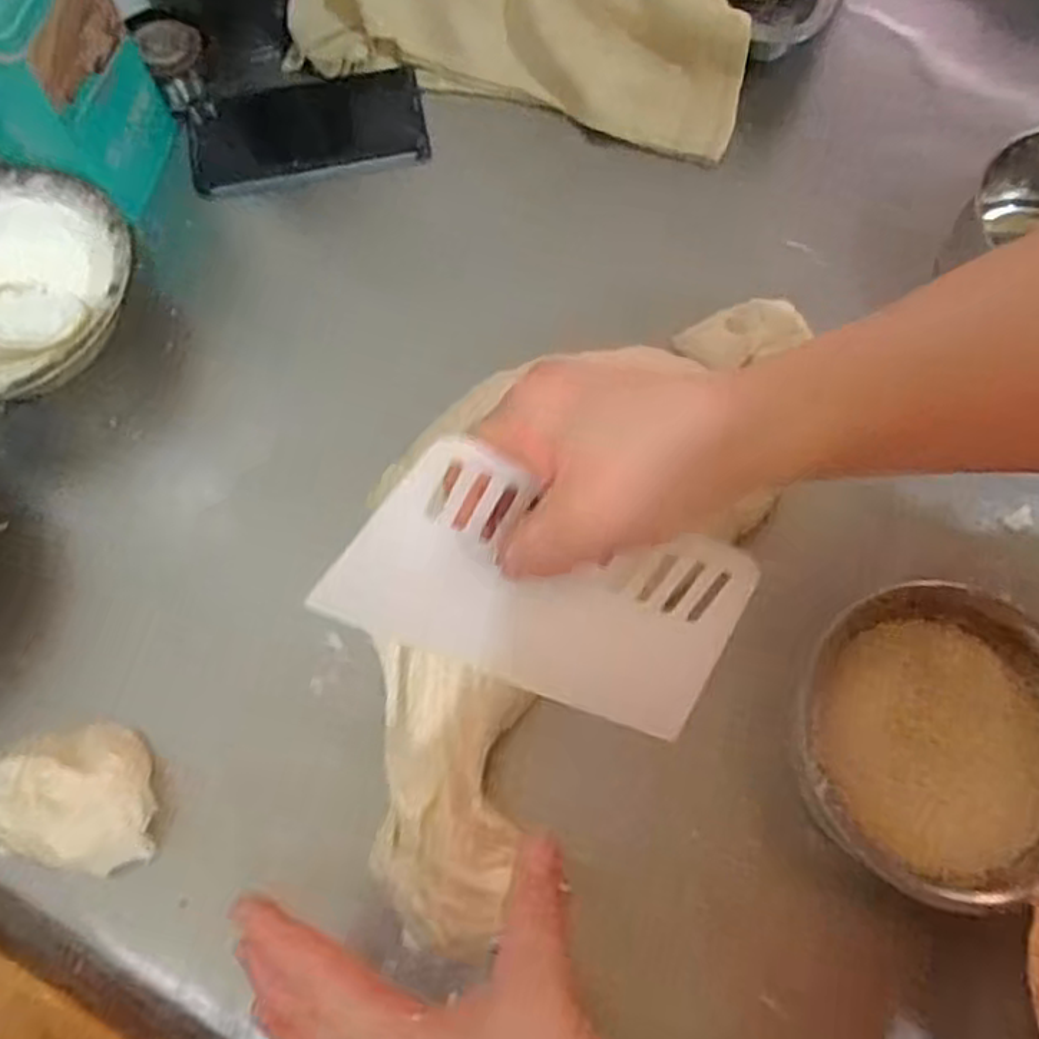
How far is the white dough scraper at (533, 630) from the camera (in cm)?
38.6
